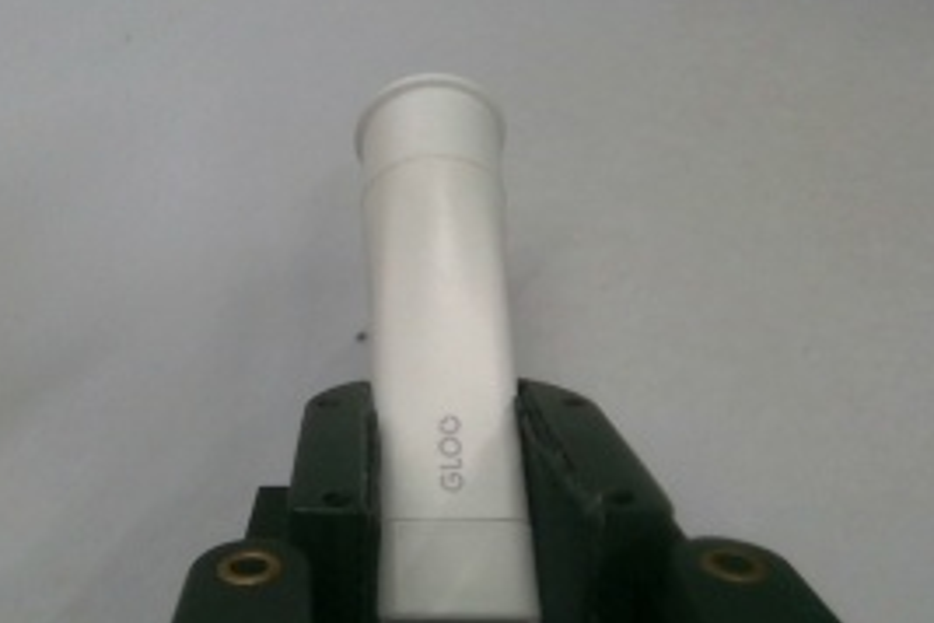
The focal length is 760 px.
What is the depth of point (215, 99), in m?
0.21
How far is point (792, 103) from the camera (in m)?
0.19
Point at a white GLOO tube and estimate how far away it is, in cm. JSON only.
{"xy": [460, 600], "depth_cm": 8.1}
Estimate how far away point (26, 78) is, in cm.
21.6
